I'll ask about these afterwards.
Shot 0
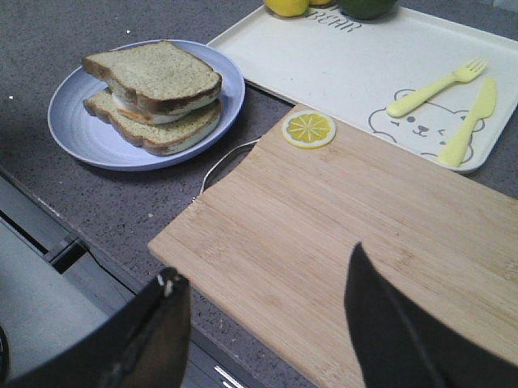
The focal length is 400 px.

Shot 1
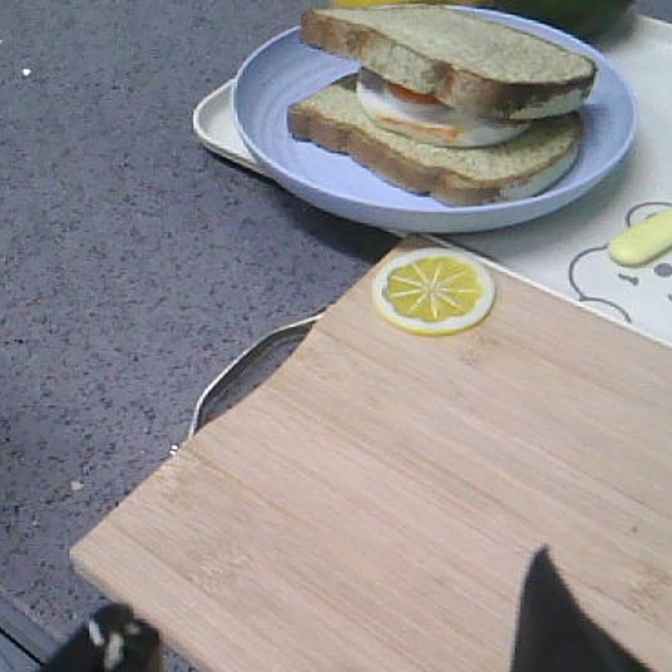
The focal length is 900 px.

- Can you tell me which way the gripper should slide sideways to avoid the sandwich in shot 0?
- Right
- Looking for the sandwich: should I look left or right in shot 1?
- Right
